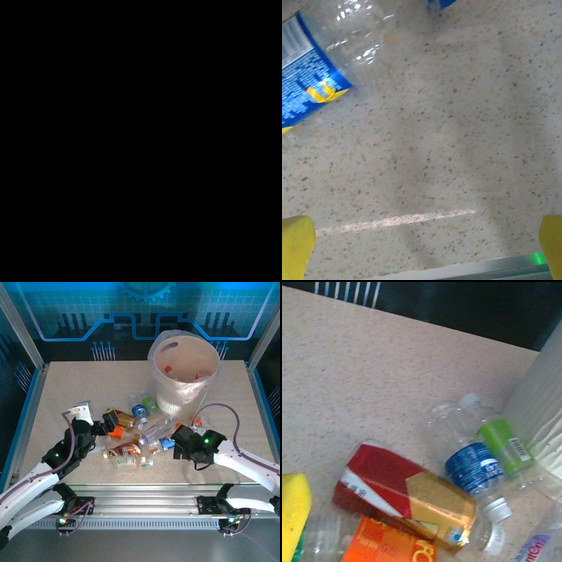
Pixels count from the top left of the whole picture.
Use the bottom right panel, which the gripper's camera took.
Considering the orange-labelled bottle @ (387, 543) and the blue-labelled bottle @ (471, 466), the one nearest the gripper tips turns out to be the orange-labelled bottle.
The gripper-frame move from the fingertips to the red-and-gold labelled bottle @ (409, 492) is 3.9cm to the left, 14.7cm down and 13.3cm forward.
